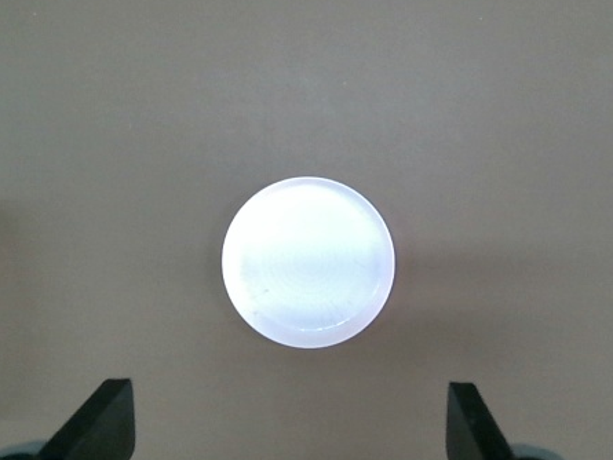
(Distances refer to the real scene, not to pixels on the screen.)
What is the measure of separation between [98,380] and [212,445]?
151mm

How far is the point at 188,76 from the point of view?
582 millimetres

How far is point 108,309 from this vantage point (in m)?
0.619

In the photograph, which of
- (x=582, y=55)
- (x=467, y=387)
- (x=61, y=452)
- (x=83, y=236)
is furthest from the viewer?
(x=83, y=236)

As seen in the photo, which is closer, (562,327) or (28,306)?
(562,327)

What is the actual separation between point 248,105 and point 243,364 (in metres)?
0.289

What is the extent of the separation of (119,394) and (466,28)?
530 mm

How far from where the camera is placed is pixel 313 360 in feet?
1.986

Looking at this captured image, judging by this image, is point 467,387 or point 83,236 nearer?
point 467,387

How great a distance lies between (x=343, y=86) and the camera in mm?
569

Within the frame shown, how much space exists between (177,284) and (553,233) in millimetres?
418

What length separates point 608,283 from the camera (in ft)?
1.862

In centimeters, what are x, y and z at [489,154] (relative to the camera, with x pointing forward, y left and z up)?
(56.3, -19.8, 8.1)

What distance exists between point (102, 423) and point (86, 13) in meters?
0.567

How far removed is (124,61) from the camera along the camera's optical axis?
1.923 feet

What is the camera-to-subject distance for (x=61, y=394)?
635 mm

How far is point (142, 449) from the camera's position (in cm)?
63.4

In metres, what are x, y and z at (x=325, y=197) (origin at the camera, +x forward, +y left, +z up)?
(0.570, -0.021, 0.035)

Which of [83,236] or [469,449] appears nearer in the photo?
[469,449]

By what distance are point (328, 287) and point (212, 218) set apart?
0.149m

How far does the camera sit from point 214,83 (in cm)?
58.0

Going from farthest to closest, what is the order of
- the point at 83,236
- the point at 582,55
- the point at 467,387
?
the point at 83,236, the point at 582,55, the point at 467,387

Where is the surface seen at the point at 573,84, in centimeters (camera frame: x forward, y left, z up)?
(54.8, -28.6, 15.5)
